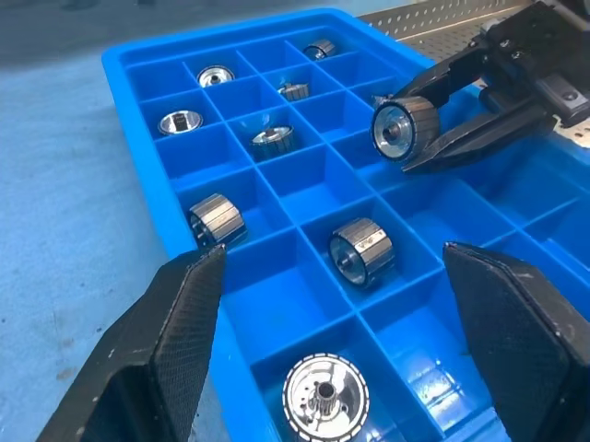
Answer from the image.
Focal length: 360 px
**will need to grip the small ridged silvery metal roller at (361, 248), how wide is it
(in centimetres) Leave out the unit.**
3.4

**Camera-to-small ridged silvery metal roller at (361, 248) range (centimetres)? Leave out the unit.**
19.8

